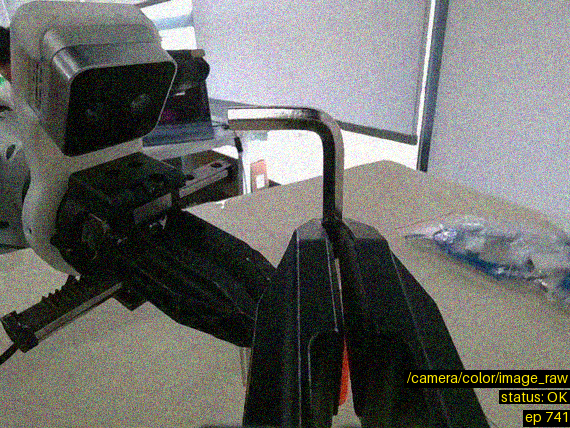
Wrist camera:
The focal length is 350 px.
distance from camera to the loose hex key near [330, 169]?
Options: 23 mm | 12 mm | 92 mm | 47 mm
92 mm
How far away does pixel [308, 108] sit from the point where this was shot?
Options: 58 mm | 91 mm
91 mm
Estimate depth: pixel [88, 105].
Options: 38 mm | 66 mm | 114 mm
114 mm
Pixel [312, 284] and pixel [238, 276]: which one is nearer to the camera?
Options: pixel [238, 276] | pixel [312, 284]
pixel [312, 284]
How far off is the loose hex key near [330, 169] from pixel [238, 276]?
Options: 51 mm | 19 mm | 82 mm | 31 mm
51 mm
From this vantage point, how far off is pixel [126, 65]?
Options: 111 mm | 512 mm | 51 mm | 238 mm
111 mm
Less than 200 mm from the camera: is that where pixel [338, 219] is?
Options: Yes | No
Yes
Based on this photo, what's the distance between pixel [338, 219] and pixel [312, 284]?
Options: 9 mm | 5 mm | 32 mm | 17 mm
32 mm
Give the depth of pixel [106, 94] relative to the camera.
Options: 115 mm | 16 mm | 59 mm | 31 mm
115 mm
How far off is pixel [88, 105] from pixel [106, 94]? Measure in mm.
7 mm
